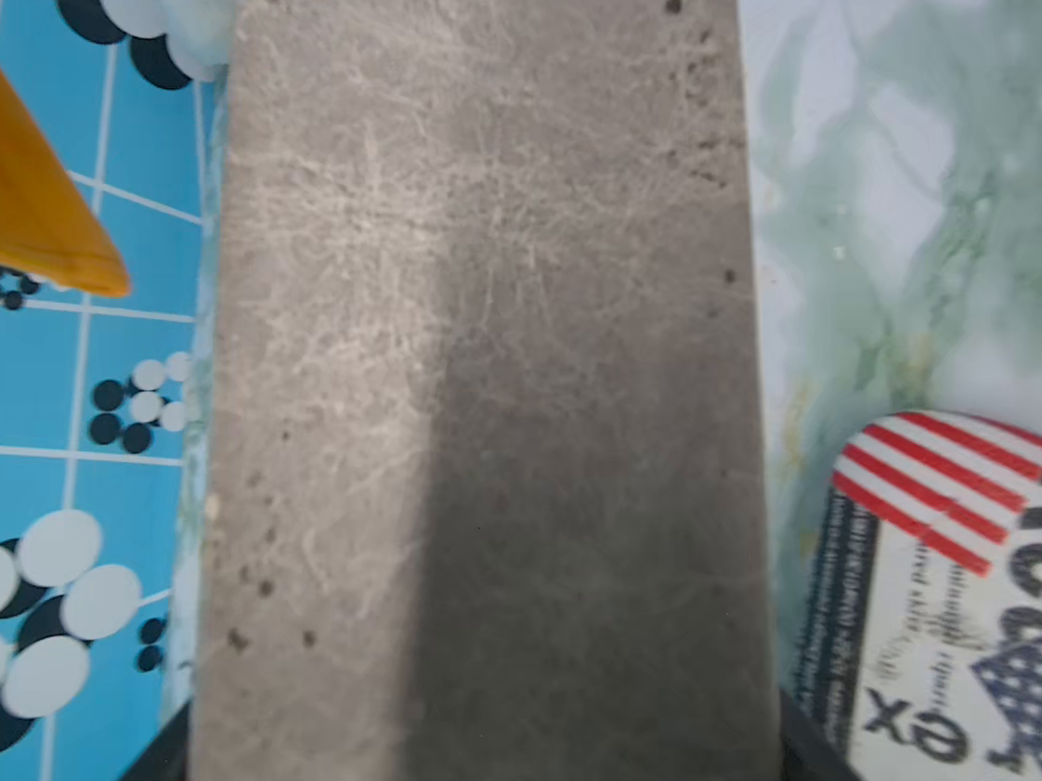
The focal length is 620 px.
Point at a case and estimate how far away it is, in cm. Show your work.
Pixel: (475, 282)
Opposite edges: (215, 354), (756, 354)
Size in the image = 756 − 215 = 541 px
Physical size ≈ 6.3 cm
Depth = focal length × physical size ÷ size in the image = 620 × 6.3 ÷ 541 = 7.2 cm
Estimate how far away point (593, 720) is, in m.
0.070
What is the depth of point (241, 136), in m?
0.074
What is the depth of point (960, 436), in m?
0.157
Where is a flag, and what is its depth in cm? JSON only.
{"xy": [958, 644], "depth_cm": 14.8}
